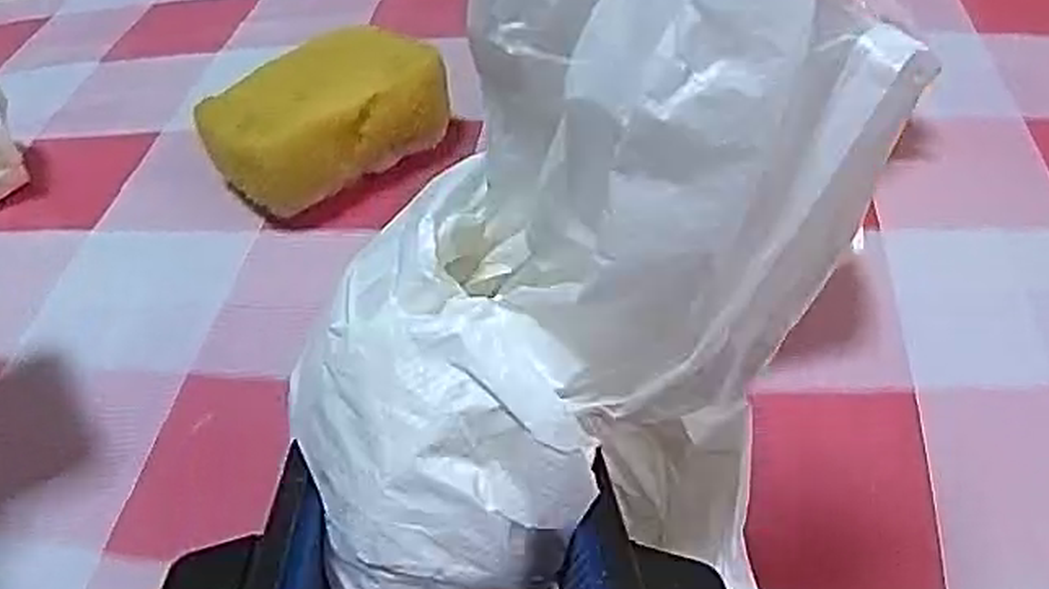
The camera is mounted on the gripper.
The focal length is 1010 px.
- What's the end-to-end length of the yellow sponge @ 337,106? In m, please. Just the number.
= 0.070
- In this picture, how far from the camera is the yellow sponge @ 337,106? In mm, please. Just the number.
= 272
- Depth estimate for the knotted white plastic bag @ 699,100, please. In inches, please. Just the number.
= 3.5
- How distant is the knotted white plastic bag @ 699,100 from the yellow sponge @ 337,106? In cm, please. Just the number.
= 19.1
